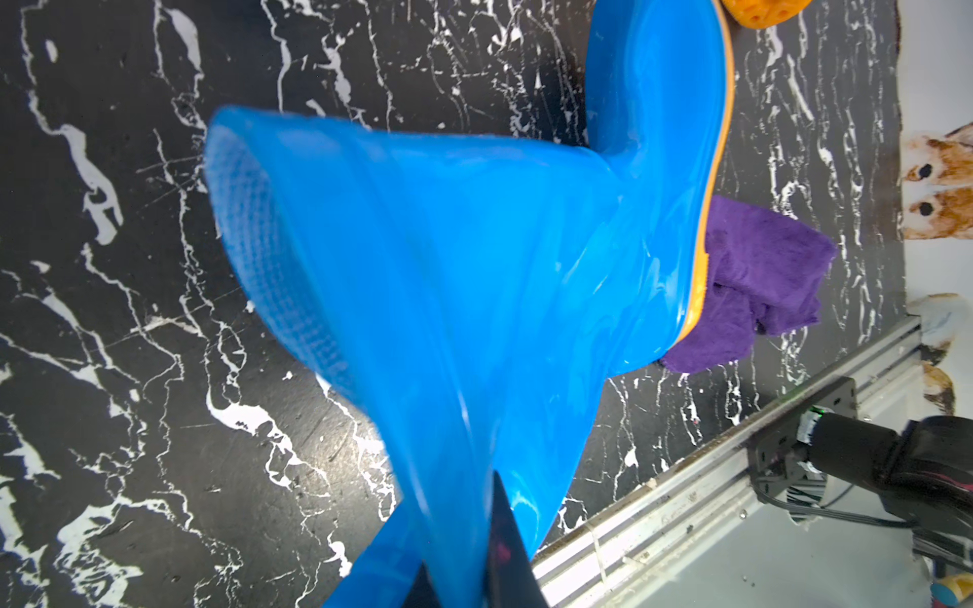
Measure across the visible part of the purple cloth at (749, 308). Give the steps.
Real size ≈ 13.2 cm
Edges: (734, 360), (779, 214)
Apparent size = √((779 - 734)² + (360 - 214)²) = 153 px
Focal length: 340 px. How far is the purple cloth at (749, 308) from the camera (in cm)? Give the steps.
Depth = focal length × real size / apparent size = 340 × 13.2 / 153 = 29.3 cm
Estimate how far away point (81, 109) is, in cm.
16.0
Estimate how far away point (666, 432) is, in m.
0.317
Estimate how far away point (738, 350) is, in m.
0.307
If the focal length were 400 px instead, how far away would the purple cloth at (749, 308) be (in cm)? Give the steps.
Depth = focal length × real size / apparent size = 400 × 13.2 / 153 = 34.5 cm
